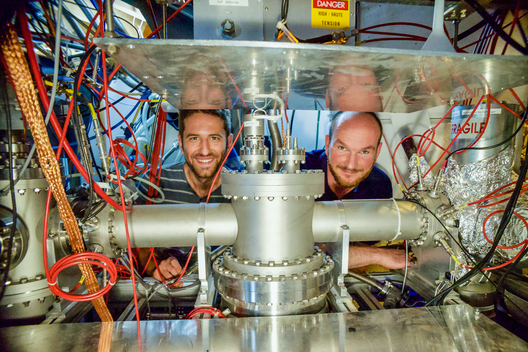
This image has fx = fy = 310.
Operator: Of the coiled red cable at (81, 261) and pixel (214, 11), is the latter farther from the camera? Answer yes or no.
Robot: yes
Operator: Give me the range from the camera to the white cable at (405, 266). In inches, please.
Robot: about 51.6 inches
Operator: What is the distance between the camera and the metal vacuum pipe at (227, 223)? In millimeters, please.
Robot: about 1074 millimeters
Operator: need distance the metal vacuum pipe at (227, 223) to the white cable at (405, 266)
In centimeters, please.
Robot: about 79.4 centimeters
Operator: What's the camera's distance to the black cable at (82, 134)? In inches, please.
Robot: about 38.0 inches
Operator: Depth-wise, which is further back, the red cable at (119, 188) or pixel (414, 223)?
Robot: pixel (414, 223)
